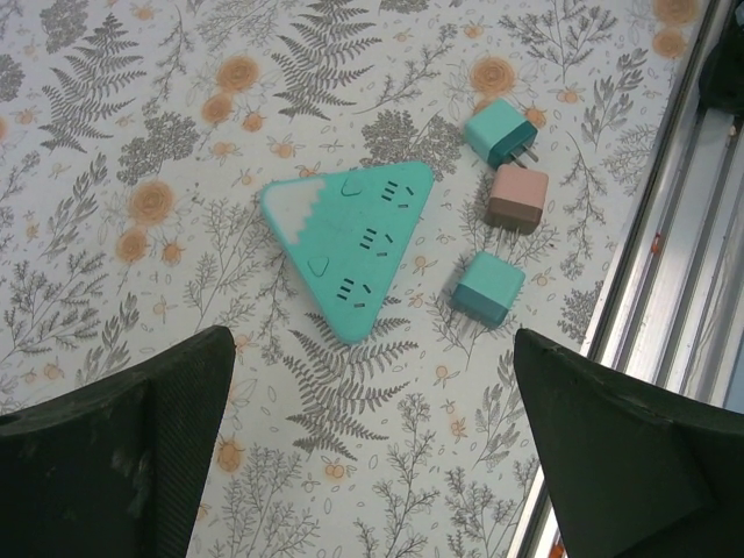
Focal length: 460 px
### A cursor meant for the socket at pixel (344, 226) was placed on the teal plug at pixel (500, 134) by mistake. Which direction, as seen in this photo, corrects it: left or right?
Left

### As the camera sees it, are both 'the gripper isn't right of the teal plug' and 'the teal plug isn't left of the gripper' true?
Yes

